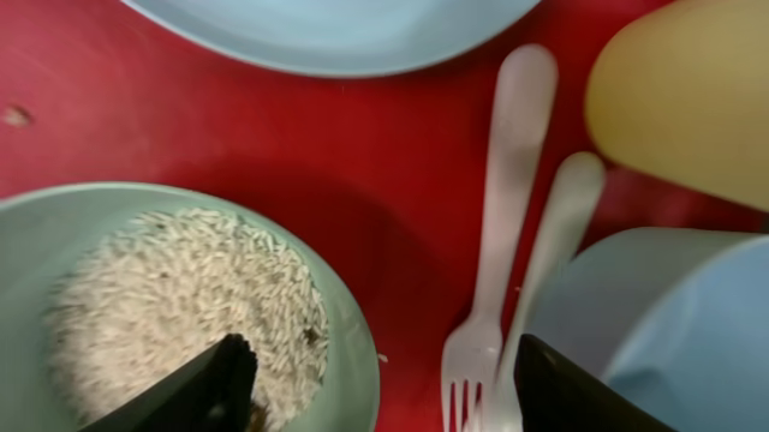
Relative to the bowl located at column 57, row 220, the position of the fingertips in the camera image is lower.
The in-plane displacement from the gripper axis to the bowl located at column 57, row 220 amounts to 9.5 centimetres left and 2.2 centimetres up.
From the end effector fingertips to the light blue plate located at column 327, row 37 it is 9.4 centimetres.
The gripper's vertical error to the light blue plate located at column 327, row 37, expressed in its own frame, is 6.9 centimetres up.
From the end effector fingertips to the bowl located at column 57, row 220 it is 10.2 centimetres.
